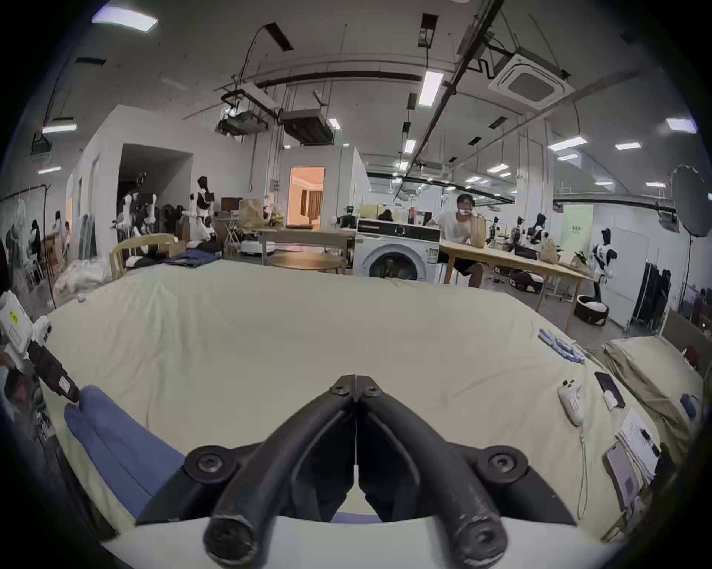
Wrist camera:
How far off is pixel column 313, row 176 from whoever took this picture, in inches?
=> Roughly 233.0 inches.
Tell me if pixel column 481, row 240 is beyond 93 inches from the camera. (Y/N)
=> N.
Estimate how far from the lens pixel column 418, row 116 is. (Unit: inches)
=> 195.7 inches.
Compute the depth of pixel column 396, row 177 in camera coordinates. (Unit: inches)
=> Depth: 266.8 inches.
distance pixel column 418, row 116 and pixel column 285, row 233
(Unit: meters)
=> Approximately 6.376 meters.
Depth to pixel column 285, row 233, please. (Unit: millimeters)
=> Close to 1571 millimeters.
